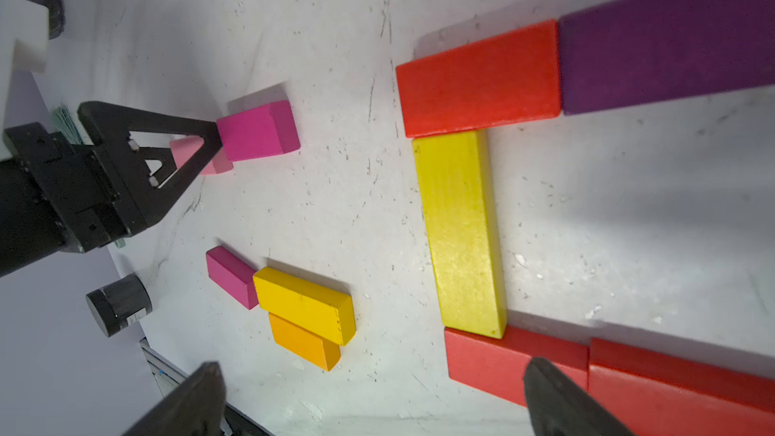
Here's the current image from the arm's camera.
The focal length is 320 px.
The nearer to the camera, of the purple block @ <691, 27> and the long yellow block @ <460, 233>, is the purple block.
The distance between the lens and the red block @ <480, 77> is 11.5 cm.
